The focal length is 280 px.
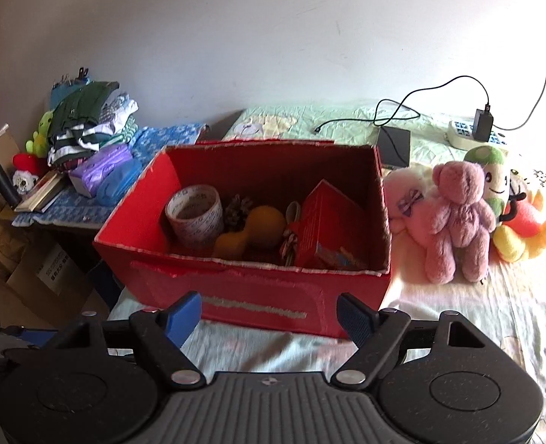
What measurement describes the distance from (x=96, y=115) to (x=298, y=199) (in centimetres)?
58.8

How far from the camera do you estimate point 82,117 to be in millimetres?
580

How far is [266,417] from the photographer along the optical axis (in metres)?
0.044

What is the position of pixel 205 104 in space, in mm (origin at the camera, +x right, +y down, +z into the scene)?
(-205, -360, 790)

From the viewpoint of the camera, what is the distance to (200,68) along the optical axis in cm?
70.6

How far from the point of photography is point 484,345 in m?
0.061

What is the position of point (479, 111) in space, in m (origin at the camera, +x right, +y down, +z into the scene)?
(0.445, -0.239, 0.449)

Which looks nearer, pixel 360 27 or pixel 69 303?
pixel 360 27

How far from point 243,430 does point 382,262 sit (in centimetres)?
20.1

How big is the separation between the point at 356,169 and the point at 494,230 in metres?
0.214

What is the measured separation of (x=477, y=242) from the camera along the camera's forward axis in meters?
0.282

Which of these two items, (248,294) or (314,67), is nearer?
(248,294)

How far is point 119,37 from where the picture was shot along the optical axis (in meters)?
0.647

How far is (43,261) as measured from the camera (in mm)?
970

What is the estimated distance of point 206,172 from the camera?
1.298ft

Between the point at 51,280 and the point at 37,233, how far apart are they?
25.2cm

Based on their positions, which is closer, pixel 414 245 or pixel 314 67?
pixel 414 245

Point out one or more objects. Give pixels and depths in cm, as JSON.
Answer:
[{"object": "pink teddy bear", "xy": [458, 216], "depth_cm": 28.9}, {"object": "red cardboard box", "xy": [254, 295], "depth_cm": 24.2}, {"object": "pale green printed sheet", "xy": [495, 308], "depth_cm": 26.7}, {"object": "plain white wall", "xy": [269, 39], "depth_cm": 61.6}, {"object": "red carton", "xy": [330, 223], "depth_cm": 30.0}, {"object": "pine cone", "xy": [236, 210], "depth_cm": 39.6}]
